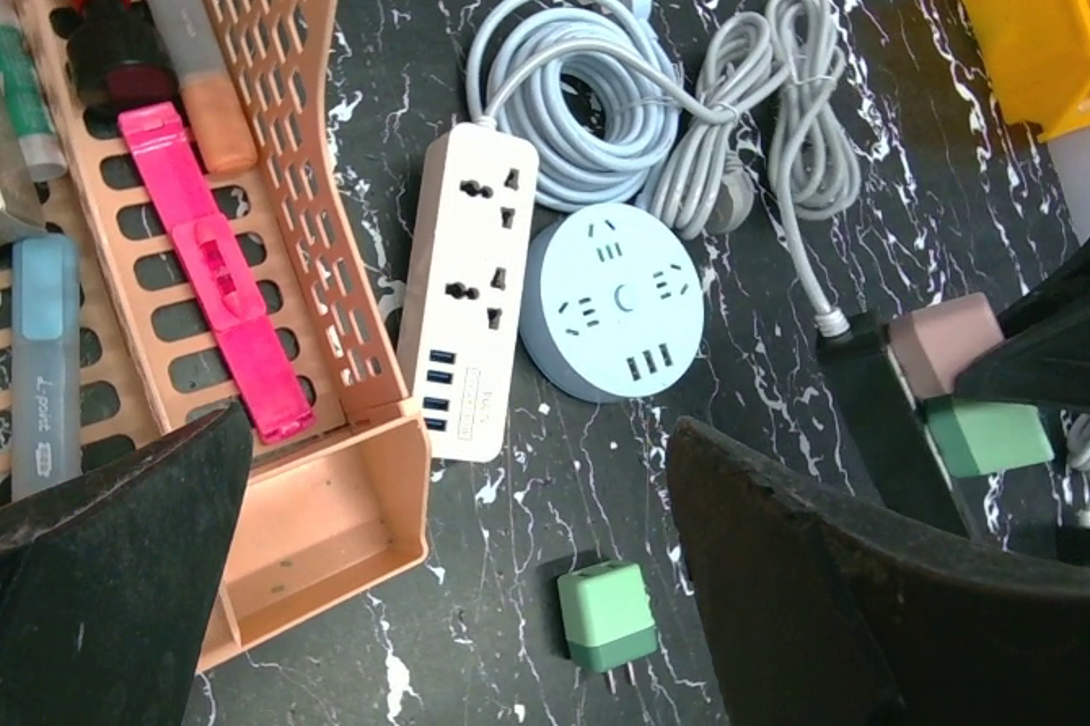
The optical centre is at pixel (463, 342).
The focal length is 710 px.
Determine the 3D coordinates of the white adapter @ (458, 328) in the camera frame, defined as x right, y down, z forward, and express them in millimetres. (-2, -6, 329)
